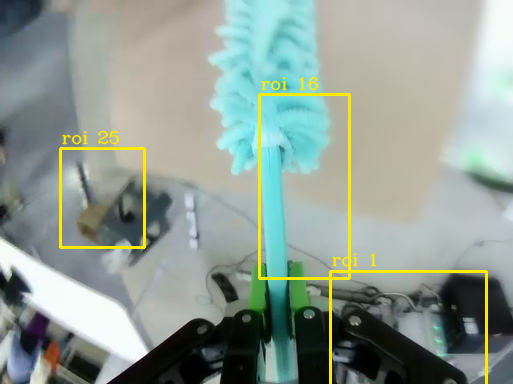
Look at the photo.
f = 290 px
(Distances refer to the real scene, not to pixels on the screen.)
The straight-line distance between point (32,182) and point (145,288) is 58.5 in.
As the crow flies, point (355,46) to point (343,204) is 10.4 in.
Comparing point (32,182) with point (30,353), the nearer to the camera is point (32,182).
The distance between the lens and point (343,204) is 19.6 in.
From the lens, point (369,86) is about 14.9 in away.
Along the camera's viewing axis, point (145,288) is 97.2 in out.
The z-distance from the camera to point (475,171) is 20.2 in.
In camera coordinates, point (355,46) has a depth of 13.9 in.
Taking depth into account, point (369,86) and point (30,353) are 183.9 in apart.
